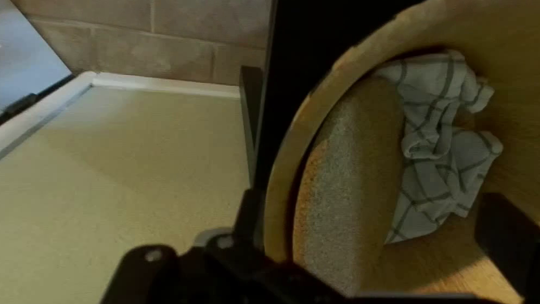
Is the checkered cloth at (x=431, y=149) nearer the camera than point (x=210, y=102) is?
Yes.
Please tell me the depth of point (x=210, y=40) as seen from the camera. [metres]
1.033
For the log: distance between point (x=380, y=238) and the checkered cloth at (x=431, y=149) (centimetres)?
9.4
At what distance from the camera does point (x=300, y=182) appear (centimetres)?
24.5
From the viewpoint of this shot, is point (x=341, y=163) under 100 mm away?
No.
